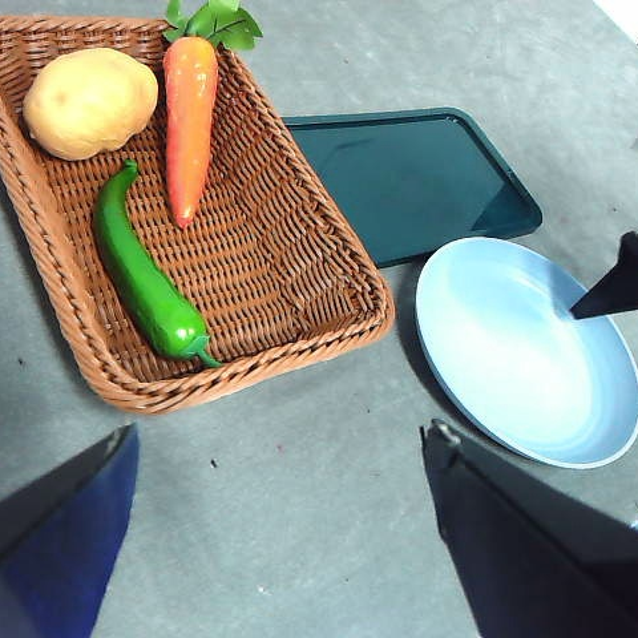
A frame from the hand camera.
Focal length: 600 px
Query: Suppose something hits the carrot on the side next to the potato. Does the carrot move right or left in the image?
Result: right
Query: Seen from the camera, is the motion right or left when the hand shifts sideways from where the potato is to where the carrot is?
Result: right
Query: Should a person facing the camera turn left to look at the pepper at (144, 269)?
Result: no
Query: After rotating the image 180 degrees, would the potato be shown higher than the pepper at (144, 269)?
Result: no
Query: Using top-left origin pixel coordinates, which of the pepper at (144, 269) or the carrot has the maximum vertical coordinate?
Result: the pepper
